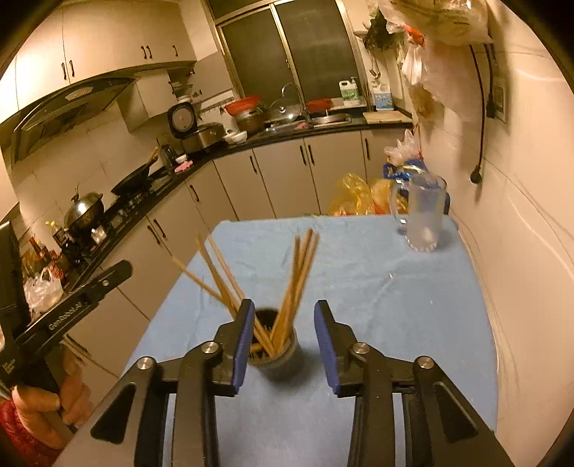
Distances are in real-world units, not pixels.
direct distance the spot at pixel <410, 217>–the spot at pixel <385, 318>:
0.215 m
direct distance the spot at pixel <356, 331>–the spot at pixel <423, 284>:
0.160 m
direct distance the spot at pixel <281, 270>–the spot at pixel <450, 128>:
0.775 m
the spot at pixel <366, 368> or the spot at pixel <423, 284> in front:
The spot at pixel <366, 368>
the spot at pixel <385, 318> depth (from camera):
0.326 m
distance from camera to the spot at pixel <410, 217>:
0.399 m
